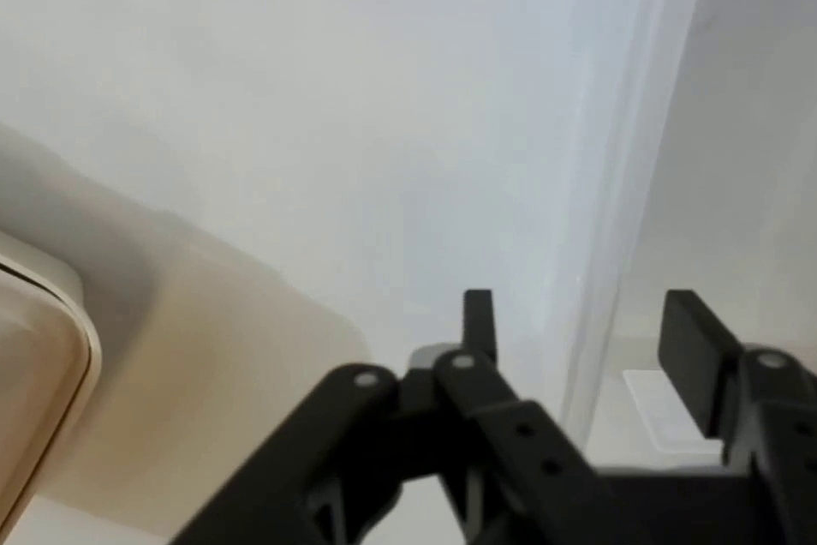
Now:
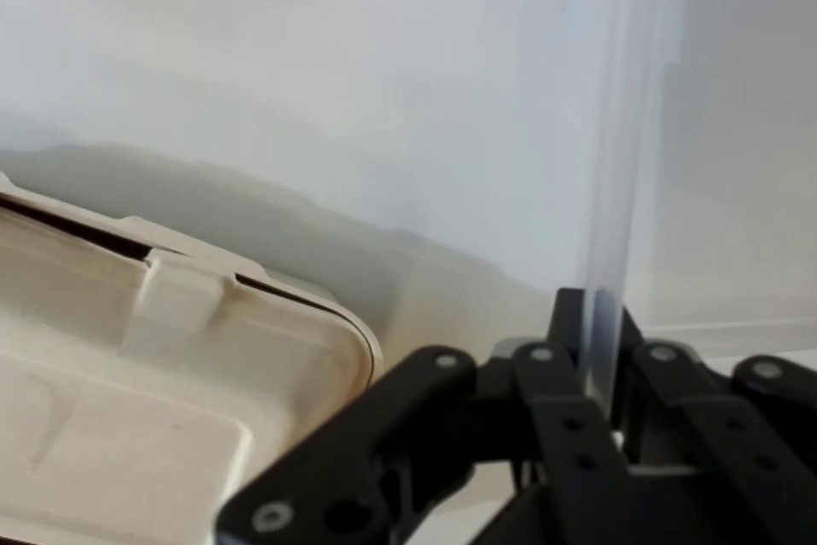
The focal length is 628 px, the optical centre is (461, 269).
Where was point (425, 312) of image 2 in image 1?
[189, 311]
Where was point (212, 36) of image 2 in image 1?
out of view
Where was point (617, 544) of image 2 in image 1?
on the gripper
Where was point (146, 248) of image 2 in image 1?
out of view
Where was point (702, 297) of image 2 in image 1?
hidden
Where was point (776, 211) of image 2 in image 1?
[569, 263]
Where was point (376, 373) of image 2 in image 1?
[93, 368]
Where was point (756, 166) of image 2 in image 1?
[553, 213]
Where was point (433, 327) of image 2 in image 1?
[198, 330]
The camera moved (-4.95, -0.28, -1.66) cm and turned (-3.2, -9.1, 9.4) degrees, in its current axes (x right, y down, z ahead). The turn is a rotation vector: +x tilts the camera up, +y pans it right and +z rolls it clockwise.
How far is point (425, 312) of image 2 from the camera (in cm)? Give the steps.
In image 1: (189, 311)
Lens distortion: small
Corrected for the turn = (189, 311) rotated by (3.2, 9.1, -9.4) degrees = (308, 308)
Disparity in x = 308 − 425 = -117 px
Pixels from centre = 308 − 461 = -153 px
Depth = (focal length × move right − pixels from centre × move ahead) / disparity = (628 × (-4.95) − (-153) × (-1.66)) / (-117) = (-3108.6 − 253.98) / (-117) = -3362.58 / (-117) = 28.7 cm
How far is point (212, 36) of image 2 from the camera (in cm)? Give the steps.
In image 1: out of view, so can't triangulate
Depth by eye ≈ 22.9 cm
